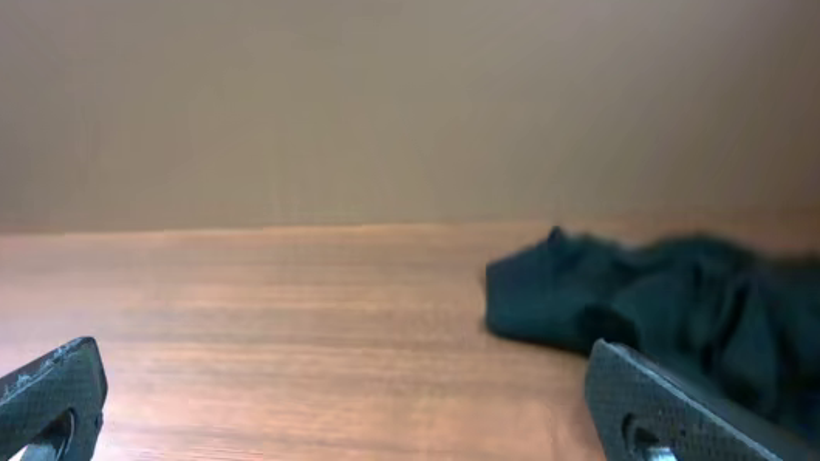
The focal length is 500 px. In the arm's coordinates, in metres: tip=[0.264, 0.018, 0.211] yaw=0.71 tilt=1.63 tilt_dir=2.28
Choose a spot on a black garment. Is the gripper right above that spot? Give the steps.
Black garment: pixel (738, 316)
Spot straight below the gripper: below the image
Gap right in the image ≈ 0.237 m
Gap up in the image ≈ 0.199 m
Image right, in the arm's axes = (cos(yaw), sin(yaw)) = (cos(0.71), sin(0.71)) = (0.758, 0.652)
Image up, in the arm's axes = (-sin(yaw), cos(yaw)) = (-0.652, 0.758)
Move = gap right * image right + gap up * image up = 0.237 * (0.758, 0.652) + 0.199 * (-0.652, 0.758) = (0.050, 0.305) m
Goal = tip + move = (0.264, 0.018) + (0.050, 0.305) = (0.314, 0.323) m
Distance to move = sqrt(0.050^2 + 0.305^2) = 0.309 m
Lined up (within 0.02 m)? 0.309 >= 0.02, so no
